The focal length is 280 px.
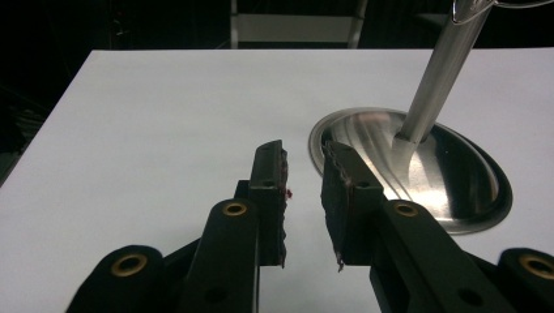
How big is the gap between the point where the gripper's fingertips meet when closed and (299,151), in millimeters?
104

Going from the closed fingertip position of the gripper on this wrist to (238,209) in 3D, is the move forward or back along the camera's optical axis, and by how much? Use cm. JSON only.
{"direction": "back", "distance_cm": 3.9}

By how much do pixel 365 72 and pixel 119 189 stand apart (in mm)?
306

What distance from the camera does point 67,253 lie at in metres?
0.137

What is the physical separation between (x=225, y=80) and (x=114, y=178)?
16.7cm

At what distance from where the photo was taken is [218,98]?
0.272 metres

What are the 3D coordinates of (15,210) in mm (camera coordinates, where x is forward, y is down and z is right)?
(153, 29, -143)

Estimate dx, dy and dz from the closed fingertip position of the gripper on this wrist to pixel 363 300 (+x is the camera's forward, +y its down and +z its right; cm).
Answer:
(1.9, 6.5, 3.0)

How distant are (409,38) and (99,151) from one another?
7.307 ft

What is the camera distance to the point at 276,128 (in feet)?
0.785

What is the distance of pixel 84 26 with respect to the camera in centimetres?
115.5

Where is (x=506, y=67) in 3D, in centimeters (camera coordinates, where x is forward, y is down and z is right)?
(42.2, -13.5, 34.4)

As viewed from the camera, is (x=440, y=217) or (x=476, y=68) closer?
(x=440, y=217)

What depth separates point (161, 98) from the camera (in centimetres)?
26.3

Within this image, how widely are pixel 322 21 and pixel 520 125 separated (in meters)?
1.508

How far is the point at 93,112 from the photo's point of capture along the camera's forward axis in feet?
0.772

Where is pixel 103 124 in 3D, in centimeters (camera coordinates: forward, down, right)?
(22.3, -2.6, -13.7)

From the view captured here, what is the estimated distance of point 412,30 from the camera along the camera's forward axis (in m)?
1.946

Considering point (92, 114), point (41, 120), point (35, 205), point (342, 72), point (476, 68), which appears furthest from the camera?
point (41, 120)

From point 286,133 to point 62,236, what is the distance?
16.0 cm

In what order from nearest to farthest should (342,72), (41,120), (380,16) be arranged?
(342,72)
(41,120)
(380,16)

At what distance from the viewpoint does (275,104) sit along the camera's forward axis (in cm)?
27.2

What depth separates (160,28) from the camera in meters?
1.644

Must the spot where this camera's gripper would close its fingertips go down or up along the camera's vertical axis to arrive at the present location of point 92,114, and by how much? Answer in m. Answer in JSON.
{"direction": "up", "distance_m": 0.037}

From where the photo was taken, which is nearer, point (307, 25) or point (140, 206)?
point (140, 206)

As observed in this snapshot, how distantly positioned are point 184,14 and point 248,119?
1479mm

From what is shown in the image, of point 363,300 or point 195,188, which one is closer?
point 363,300
